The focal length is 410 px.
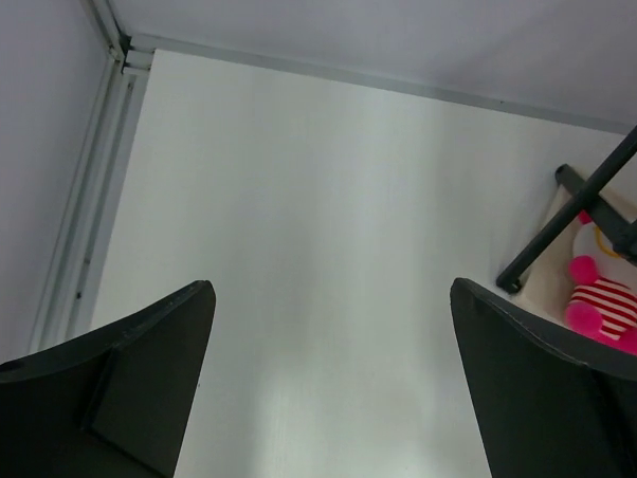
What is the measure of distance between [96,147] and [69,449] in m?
0.590

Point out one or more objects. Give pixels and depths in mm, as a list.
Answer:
- shelf leg (577, 200): 493 mm

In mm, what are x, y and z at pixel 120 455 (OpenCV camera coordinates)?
(-41, 45, 87)

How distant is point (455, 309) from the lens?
0.144 meters

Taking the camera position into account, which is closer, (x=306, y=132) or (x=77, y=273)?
(x=77, y=273)

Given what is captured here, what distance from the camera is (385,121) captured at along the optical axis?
2.074 feet

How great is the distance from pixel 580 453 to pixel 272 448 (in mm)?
477

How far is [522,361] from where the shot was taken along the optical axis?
92 mm

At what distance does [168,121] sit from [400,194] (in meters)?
0.344

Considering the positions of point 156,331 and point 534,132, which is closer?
point 156,331

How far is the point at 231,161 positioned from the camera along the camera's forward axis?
0.577 meters

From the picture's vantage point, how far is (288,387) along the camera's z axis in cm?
50.8

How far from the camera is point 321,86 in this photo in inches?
24.91

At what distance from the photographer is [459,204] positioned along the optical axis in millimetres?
611

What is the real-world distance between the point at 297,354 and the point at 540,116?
56.2 centimetres

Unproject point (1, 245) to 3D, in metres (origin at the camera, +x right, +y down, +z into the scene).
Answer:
(-0.331, 0.007, 0.434)

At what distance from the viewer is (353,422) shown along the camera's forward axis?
0.508m
